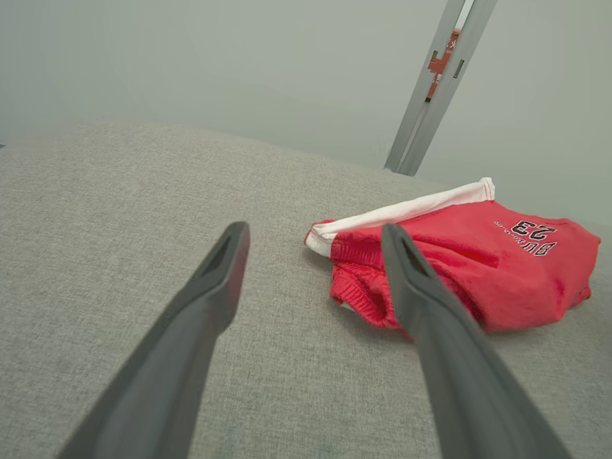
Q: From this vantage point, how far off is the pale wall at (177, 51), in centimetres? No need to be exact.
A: That's 65cm.
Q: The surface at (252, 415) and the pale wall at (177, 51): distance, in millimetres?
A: 699mm or so.
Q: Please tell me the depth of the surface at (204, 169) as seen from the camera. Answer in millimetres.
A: 339mm.
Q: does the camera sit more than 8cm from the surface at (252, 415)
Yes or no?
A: Yes
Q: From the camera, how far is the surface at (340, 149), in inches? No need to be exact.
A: Around 30in.
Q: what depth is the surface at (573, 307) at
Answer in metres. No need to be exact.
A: Its depth is about 0.29m.
